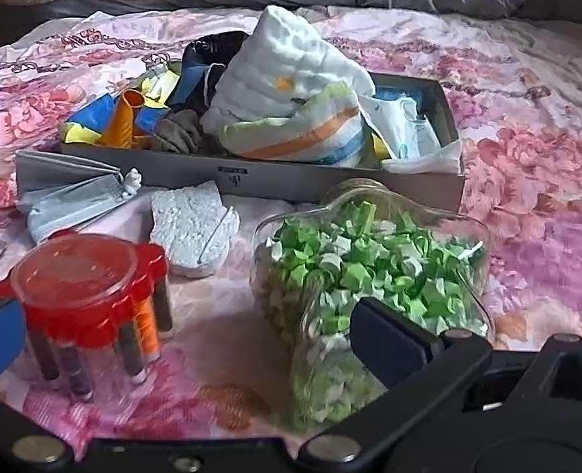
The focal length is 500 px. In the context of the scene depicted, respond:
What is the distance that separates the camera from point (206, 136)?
16.75 inches

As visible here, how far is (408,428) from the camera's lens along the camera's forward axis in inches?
2.74

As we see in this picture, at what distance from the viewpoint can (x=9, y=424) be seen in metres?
0.059

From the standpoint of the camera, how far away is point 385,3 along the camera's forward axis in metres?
1.118

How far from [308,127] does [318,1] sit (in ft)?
2.841

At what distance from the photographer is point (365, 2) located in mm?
1116

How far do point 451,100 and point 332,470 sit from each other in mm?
618

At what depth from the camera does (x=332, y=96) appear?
1.304 ft

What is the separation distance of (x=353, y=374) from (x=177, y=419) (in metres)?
0.100

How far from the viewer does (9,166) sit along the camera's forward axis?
42.7 cm

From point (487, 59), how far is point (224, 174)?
2.008ft

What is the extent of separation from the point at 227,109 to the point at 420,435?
0.381 meters

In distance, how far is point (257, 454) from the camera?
62 mm

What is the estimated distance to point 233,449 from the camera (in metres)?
0.062

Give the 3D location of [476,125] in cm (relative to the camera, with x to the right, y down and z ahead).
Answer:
(21.1, -11.9, 52.5)

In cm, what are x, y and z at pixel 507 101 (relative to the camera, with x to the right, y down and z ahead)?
(29.6, -17.3, 61.1)

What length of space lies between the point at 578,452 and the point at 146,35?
3.330 ft

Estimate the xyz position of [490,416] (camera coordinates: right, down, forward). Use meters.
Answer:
(0.031, 0.027, 0.069)
